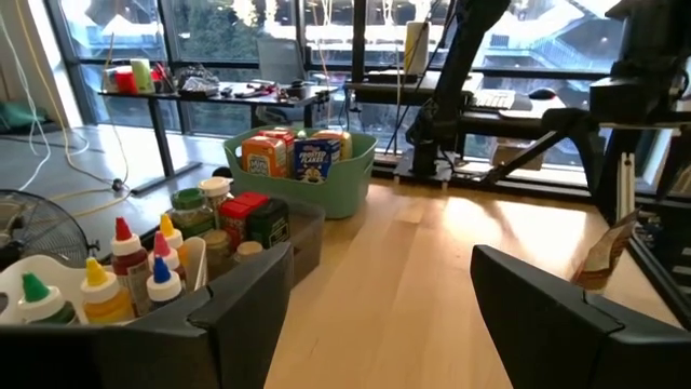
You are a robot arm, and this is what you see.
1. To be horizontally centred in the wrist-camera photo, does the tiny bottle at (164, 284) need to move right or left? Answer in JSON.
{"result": "right"}
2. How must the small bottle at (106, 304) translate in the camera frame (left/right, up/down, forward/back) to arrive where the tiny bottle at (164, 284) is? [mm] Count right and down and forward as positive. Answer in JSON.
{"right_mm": 51, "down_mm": -17, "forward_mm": 4}
